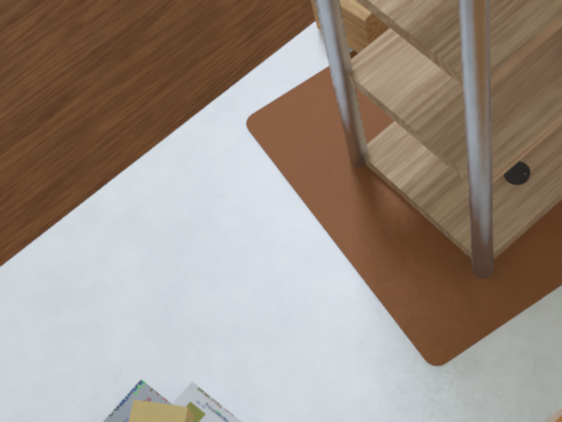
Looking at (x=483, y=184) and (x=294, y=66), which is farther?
(x=294, y=66)

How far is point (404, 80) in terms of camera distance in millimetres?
1091

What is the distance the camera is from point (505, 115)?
1055mm

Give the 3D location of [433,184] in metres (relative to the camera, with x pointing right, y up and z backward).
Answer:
(0.154, 0.027, -1.206)

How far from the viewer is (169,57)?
1.61 m

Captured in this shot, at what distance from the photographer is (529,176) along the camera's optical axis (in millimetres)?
1192

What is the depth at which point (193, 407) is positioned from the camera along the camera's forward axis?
1.12 meters

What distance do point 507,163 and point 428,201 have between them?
0.567ft

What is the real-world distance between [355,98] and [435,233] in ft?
0.54

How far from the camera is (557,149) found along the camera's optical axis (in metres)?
1.20

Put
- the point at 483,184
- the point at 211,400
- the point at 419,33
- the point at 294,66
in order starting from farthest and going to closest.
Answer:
the point at 294,66 → the point at 211,400 → the point at 483,184 → the point at 419,33

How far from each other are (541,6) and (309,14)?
86.7 centimetres

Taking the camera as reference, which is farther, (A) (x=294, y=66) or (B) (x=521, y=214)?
(A) (x=294, y=66)

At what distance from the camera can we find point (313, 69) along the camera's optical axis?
1.32 meters

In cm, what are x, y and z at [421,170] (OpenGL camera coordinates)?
(14.4, 4.1, -121.5)

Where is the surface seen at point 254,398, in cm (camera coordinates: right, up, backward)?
(-2.6, -18.0, -114.4)

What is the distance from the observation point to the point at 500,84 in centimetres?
107.1

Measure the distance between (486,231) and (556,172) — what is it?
0.15 meters

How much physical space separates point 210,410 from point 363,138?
314mm

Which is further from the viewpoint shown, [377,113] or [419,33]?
[377,113]

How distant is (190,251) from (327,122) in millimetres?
204

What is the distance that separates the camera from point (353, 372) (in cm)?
114.1

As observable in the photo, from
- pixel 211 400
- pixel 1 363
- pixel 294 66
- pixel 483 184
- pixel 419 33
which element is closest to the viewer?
pixel 419 33
